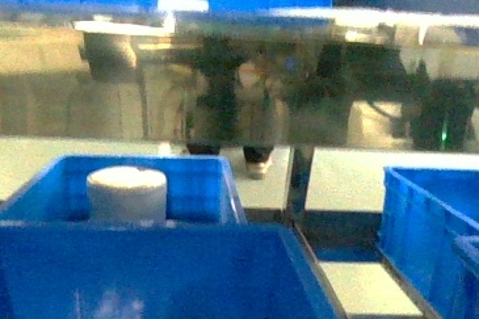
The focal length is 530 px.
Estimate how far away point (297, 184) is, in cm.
102.2
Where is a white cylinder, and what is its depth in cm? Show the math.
Location: (125, 193)
Endpoints: (88, 193), (166, 193)
Apparent size = 166 - 88 = 78 px
Real size ~ 13.3 cm
Depth = focal length * real size / apparent size = 530 * 13.3 / 78 = 90.4 cm
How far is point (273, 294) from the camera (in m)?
0.608
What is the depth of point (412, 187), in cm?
91.0
